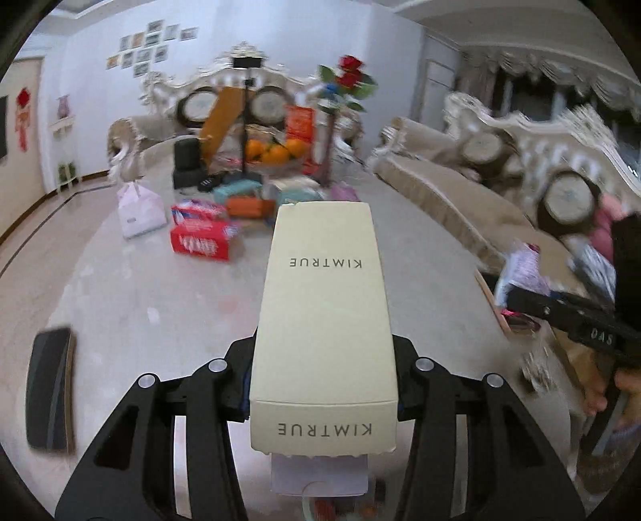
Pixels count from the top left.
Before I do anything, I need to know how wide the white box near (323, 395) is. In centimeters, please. 4.4 centimeters.
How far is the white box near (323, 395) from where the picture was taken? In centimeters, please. 6.6 centimeters.
